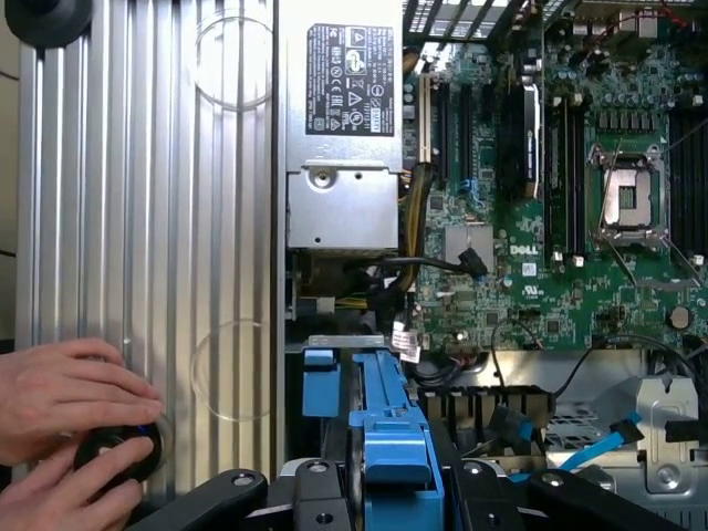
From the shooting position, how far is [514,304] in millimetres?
408

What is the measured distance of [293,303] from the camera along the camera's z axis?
0.268m

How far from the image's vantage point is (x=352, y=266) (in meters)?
0.337

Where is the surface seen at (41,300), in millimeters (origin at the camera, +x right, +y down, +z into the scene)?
(-295, 28, 408)

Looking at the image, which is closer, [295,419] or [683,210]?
[295,419]

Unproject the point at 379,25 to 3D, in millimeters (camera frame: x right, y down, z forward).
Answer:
(16, -143, 253)

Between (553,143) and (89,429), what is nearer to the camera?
(89,429)

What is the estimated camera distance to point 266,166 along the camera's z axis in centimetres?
42.2

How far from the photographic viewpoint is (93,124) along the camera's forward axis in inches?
16.30

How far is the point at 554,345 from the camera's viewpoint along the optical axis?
16.15 inches

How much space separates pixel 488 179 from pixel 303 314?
23.7 centimetres

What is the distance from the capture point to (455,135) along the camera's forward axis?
1.330 ft

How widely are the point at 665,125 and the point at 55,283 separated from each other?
0.606 metres

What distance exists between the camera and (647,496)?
0.327 m

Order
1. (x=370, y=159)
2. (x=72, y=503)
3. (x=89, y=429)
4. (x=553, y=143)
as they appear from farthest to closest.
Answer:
(x=553, y=143), (x=89, y=429), (x=72, y=503), (x=370, y=159)

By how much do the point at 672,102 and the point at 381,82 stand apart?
340 mm

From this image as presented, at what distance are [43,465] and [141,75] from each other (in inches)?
13.96
